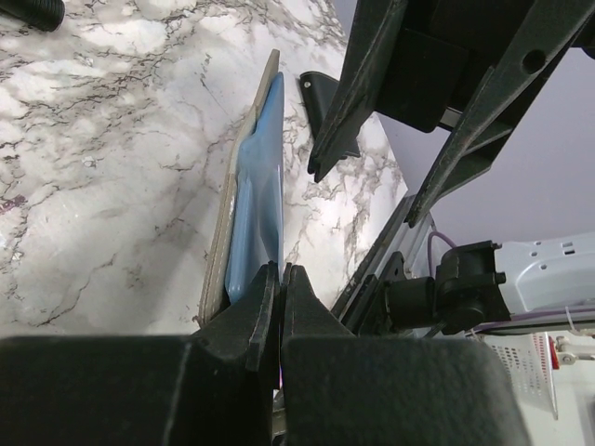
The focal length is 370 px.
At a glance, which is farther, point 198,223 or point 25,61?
point 198,223

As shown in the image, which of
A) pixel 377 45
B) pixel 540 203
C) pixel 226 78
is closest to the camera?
pixel 377 45

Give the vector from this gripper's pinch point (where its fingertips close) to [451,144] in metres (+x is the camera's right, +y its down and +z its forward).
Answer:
(0.070, -0.054, 0.003)

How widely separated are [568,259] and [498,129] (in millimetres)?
242

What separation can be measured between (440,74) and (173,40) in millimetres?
217

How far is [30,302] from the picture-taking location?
0.18 m

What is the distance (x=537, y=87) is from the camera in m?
0.17

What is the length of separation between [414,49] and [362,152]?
36.1 cm

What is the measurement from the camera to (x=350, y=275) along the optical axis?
0.43 metres

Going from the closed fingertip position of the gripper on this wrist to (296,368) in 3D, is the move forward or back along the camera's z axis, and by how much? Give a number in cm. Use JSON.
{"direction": "back", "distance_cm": 11.7}

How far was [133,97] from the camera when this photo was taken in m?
0.25

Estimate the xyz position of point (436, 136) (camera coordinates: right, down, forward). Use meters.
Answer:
(0.242, -0.163, 0.647)

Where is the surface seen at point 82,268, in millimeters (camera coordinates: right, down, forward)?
(-120, 23, 199)

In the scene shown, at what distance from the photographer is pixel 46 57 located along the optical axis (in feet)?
0.69

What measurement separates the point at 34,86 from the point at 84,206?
71 millimetres

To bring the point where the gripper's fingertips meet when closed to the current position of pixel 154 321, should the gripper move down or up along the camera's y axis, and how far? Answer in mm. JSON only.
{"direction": "down", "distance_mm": 40}

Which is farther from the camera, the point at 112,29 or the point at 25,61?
the point at 112,29

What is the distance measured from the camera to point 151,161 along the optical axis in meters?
0.25

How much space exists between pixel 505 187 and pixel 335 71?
36.1 cm

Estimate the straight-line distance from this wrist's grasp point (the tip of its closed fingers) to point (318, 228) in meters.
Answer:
0.26

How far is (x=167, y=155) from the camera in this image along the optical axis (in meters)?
0.26

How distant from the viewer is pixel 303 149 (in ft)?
1.36

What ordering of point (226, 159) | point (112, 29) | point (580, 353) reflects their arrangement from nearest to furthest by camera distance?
point (112, 29), point (226, 159), point (580, 353)

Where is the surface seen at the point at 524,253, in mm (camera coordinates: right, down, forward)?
(233, 27, 375)

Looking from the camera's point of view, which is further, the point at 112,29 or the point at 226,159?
the point at 226,159

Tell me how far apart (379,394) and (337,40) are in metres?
0.64

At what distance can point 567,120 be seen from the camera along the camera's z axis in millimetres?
552
